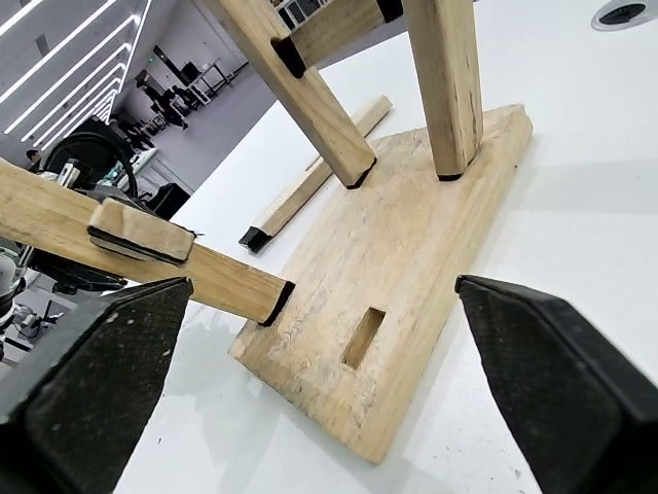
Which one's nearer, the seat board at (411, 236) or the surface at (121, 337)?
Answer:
surface at (121, 337)
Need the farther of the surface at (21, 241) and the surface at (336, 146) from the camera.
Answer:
surface at (336, 146)
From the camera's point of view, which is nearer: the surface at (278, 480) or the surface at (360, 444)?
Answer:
surface at (360, 444)
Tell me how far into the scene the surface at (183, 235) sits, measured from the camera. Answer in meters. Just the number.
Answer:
0.182
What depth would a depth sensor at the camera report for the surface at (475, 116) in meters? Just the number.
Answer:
0.186
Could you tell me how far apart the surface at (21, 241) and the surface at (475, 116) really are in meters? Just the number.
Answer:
0.253
